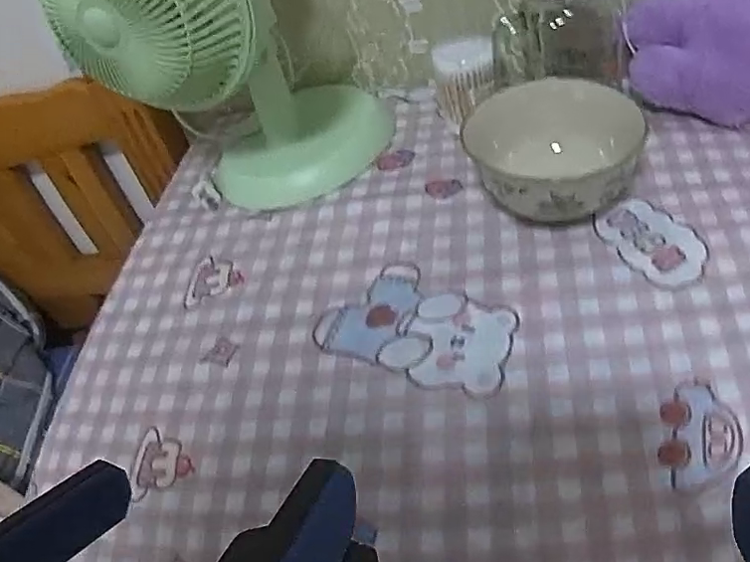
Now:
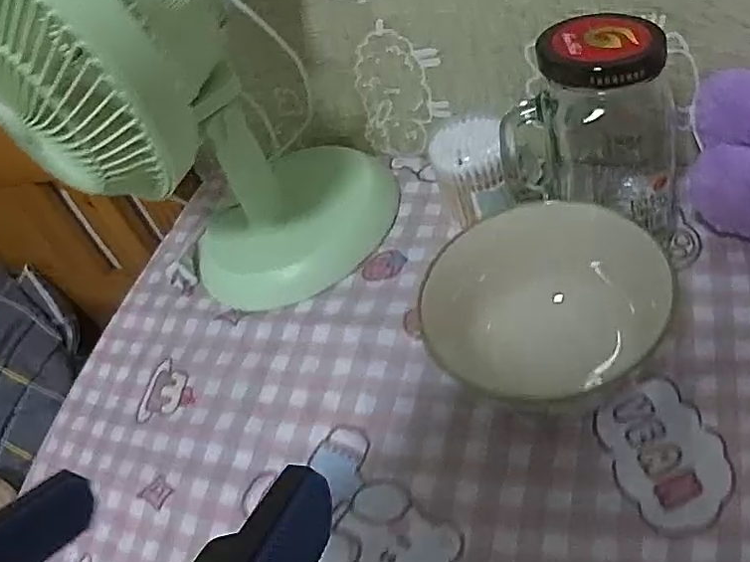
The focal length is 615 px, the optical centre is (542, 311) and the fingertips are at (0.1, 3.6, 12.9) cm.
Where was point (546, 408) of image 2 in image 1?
[561, 214]
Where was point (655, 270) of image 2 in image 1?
[629, 113]
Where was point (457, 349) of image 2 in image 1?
[497, 170]
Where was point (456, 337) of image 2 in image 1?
[491, 167]
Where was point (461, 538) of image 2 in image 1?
[515, 315]
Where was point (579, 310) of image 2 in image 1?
[576, 146]
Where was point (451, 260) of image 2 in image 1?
[476, 120]
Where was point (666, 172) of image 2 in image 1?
[615, 65]
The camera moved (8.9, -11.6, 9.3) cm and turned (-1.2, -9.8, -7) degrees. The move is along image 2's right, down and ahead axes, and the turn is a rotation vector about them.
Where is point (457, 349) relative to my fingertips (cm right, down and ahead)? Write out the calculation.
In image 1: (497, 170)
Lens distortion: small
With the camera's turn undone = (497, 170) rotated by (1.2, 9.8, 7) degrees = (621, 158)
Disparity in y = 158 - 349 = -191 px
Pixels from centre = 158 - 311 = -153 px
Depth = (focal length * move down - pixels from centre * move ahead) / disparity = (615 * (-11.6) - (-153) * 9.3) / (-191) = (-7134 - (-1422.9)) / (-191) = -5711.1 / (-191) = 29.9 cm
Right of the camera = (x - centre x) * depth / focal length = (457 - 542) * 29.9 / 615 = -4.1 cm
Down from the camera = (y - centre y) * depth / focal length = (349 - 311) * 29.9 / 615 = 1.8 cm
From the fingertips = (right, down, depth) - fingertips = (-4.1, 1.8, 29.9) - (0.1, 3.6, 12.9) = (-4.2, -1.8, 17.0) cm
Between the fingers? no
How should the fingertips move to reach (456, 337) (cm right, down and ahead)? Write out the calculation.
In image 1: (491, 167)
Lens distortion: small
With the camera's turn undone = (491, 167) rotated by (1.2, 9.8, 7) degrees = (615, 154)
Disparity in y = 154 - 337 = -183 px
Pixels from centre = 154 - 311 = -157 px
Depth = (focal length * move down - pixels from centre * move ahead) / disparity = (615 * (-11.6) - (-157) * 9.3) / (-183) = (-7134 - (-1460.1)) / (-183) = -5673.9 / (-183) = 31.0 cm
Right of the camera = (x - centre x) * depth / focal length = (456 - 542) * 31.0 / 615 = -4.3 cm
Down from the camera = (y - centre y) * depth / focal length = (337 - 311) * 31.0 / 615 = 1.3 cm
From the fingertips = (right, down, depth) - fingertips = (-4.3, 1.3, 31.0) - (0.1, 3.6, 12.9) = (-4.4, -2.3, 18.1) cm
Between the fingers? no
